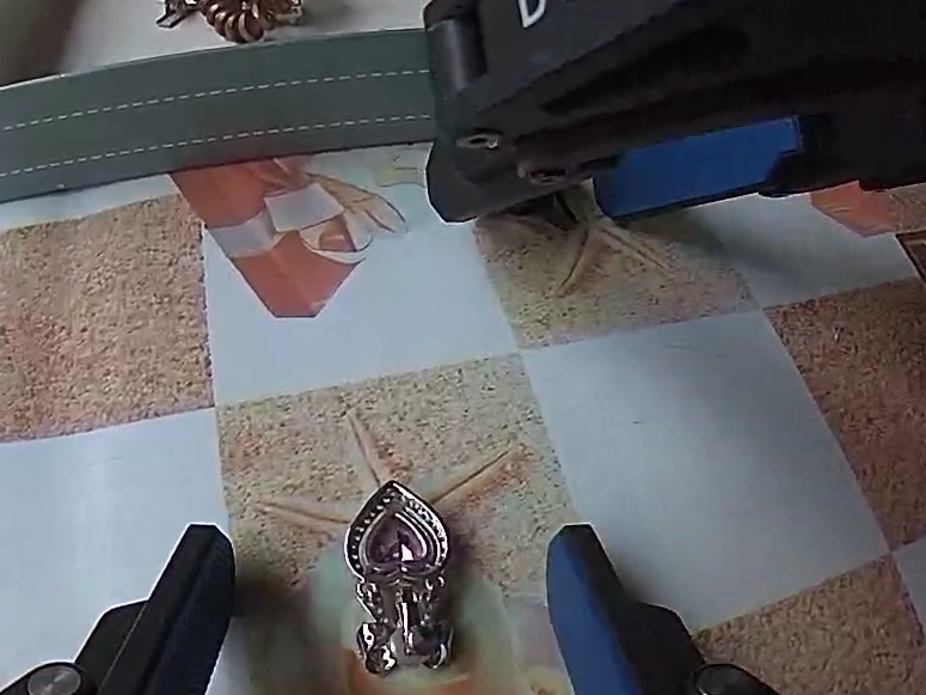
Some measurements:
Where in the image can you see the silver heart pendant? (Use "missing" if it's out of view.) <400, 591>
Does this frame include the tabletop? True or false? true
